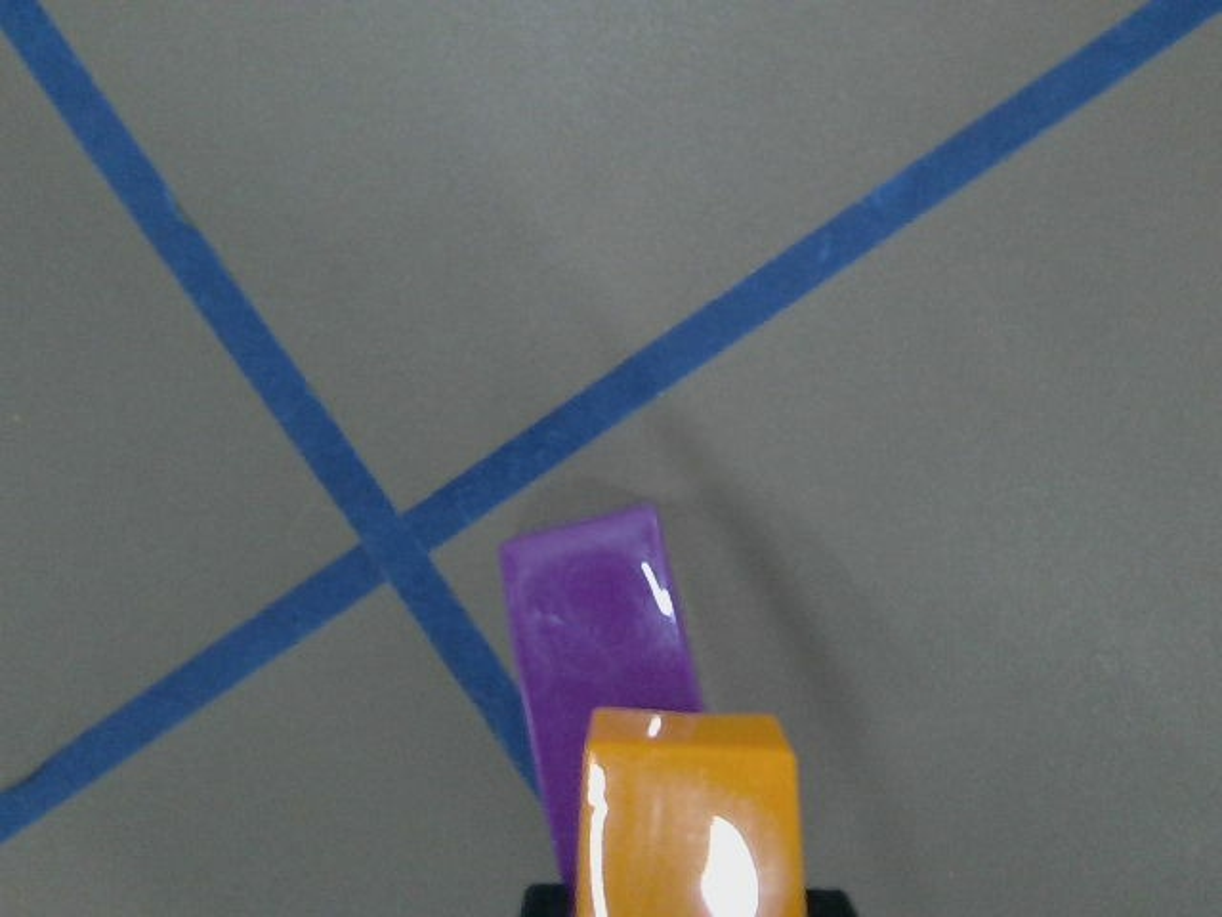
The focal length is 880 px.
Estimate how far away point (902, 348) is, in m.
0.18
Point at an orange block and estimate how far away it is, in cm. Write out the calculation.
Position in the image: (690, 793)
Edge pixels: (581, 812), (799, 812)
Size in the image = 799 - 581 = 218 px
Physical size: about 3.2 cm
Distance = focal length * physical size / size in the image = 880 * 3.2 / 218 = 12.9 cm
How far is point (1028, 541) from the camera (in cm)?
18.1
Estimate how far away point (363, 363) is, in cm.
18.4
